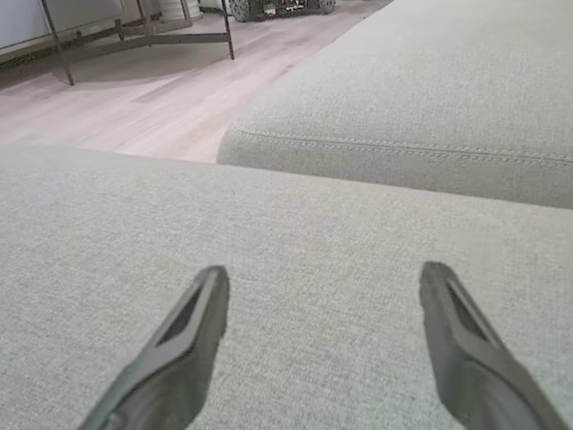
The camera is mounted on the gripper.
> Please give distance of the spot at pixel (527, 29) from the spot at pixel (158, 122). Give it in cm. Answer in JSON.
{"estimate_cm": 123.6}
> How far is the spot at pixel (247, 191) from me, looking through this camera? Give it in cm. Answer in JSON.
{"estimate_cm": 32.9}
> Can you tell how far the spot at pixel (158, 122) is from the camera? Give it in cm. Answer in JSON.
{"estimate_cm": 162.7}
